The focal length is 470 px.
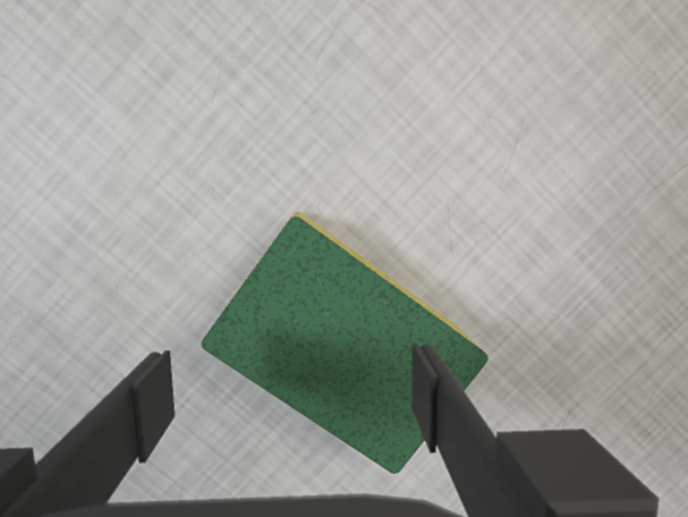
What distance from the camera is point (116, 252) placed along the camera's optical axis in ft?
0.684

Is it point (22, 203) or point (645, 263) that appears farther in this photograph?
point (645, 263)

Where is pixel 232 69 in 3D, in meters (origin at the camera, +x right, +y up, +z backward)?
(-0.047, 0.080, -0.200)

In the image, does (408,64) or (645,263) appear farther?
(645,263)

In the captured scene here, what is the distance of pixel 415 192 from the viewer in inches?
8.40

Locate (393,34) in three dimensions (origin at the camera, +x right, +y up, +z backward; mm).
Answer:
(21, 95, -202)

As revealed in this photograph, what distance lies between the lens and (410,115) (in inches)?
8.19

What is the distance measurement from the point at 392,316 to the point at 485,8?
137mm

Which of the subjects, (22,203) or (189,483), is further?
(189,483)

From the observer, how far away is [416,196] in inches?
8.41

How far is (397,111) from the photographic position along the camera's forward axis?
0.680 ft

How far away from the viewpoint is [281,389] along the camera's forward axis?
0.184 metres

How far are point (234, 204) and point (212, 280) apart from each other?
1.41 inches

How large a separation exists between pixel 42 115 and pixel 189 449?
163 millimetres

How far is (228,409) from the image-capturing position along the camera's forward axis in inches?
8.79

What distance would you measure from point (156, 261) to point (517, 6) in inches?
7.56

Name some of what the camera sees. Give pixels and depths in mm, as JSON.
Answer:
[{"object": "sponge", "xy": [337, 340], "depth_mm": 183}]

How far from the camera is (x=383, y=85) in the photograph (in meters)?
0.205
